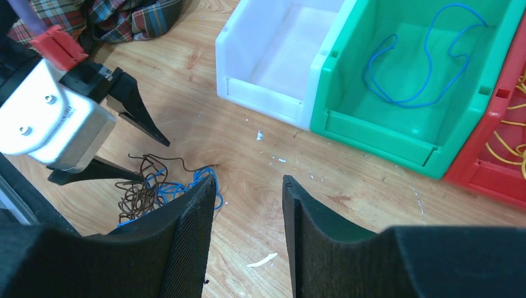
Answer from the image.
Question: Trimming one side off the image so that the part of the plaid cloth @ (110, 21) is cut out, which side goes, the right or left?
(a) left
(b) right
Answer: (a)

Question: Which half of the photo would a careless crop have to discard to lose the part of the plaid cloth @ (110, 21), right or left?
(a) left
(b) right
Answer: (a)

